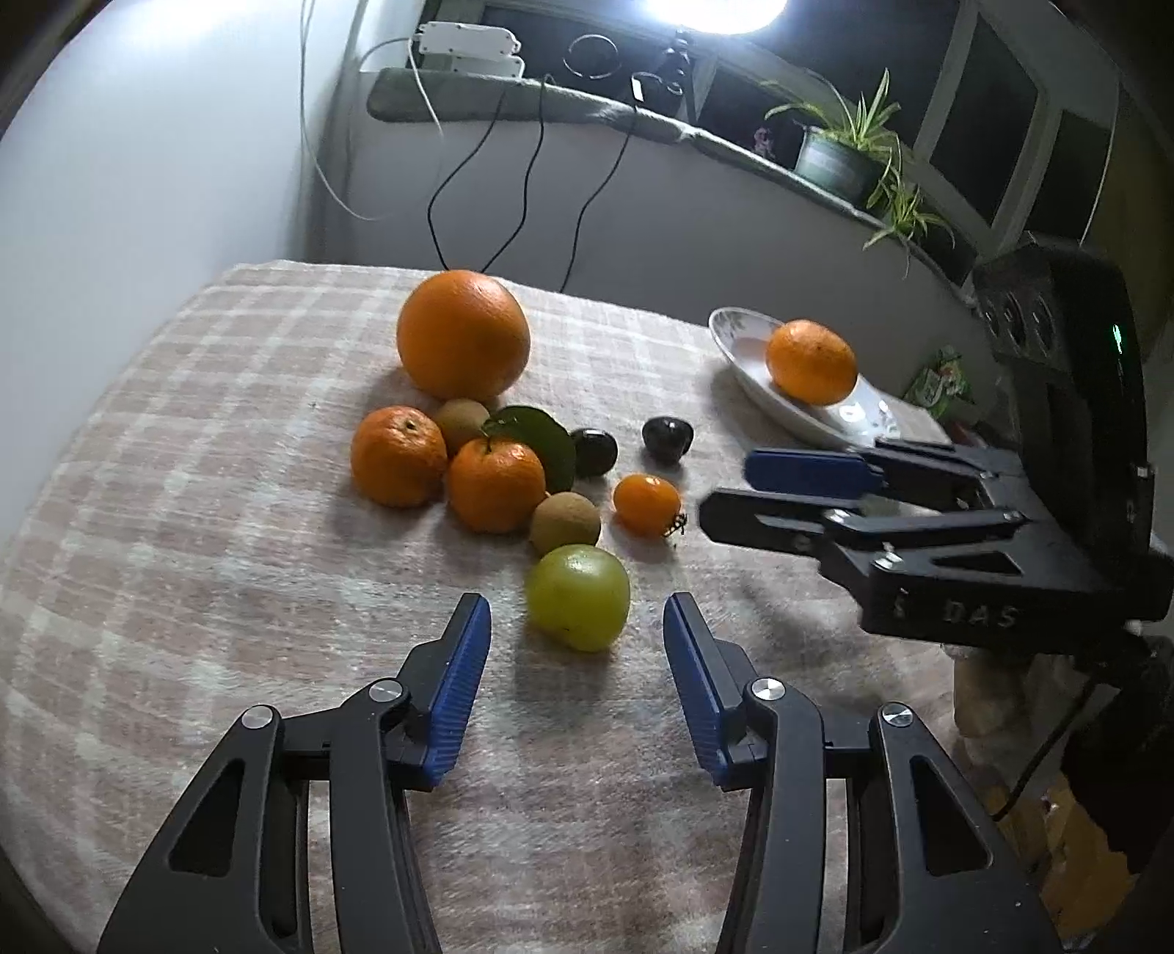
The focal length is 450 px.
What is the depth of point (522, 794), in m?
0.106
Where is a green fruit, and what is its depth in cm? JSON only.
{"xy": [578, 608], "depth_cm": 12.9}
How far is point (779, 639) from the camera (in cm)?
16.7
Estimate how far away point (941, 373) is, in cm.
73.5
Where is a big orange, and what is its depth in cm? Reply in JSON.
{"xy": [462, 335], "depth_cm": 18.7}
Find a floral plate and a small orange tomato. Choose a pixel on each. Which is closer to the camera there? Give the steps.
Floral plate: at (740, 345), depth ≈ 33.7 cm
Small orange tomato: at (646, 503), depth ≈ 18.2 cm
Comparison: 18.2 < 33.7
Closer to the camera: small orange tomato
